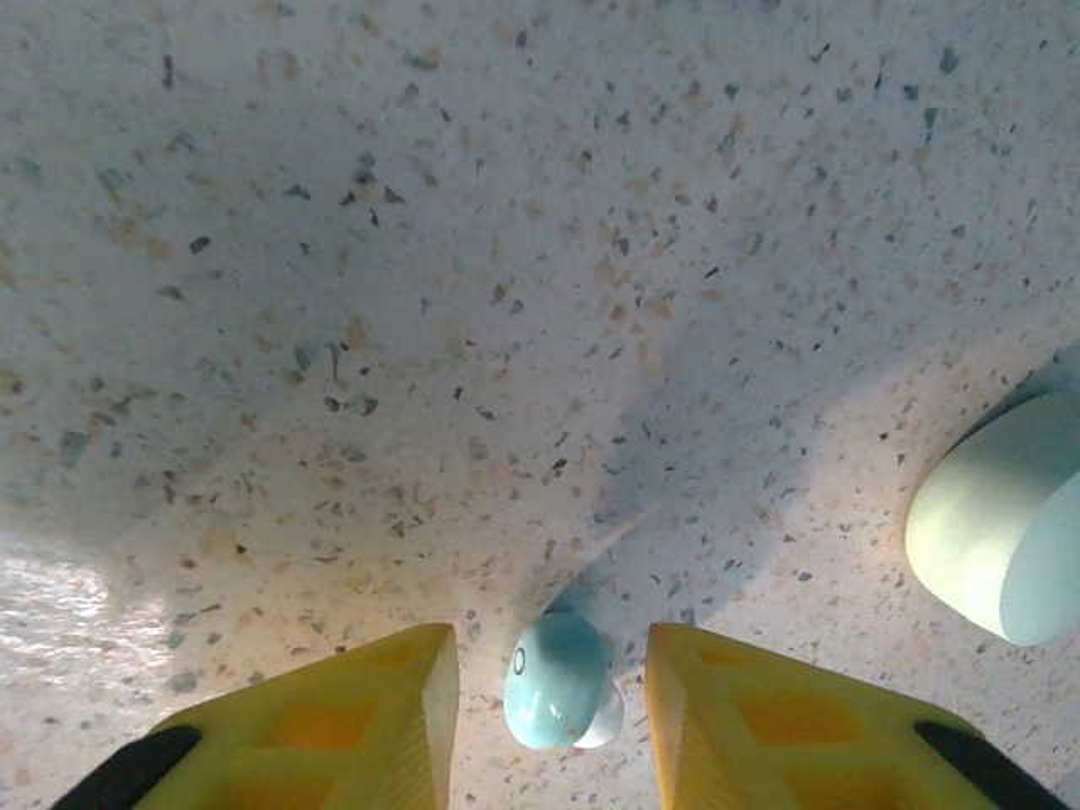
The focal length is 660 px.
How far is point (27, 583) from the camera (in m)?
0.078
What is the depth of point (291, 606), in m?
0.092
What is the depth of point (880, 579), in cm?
14.4
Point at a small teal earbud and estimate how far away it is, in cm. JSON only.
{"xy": [557, 692], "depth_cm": 9.9}
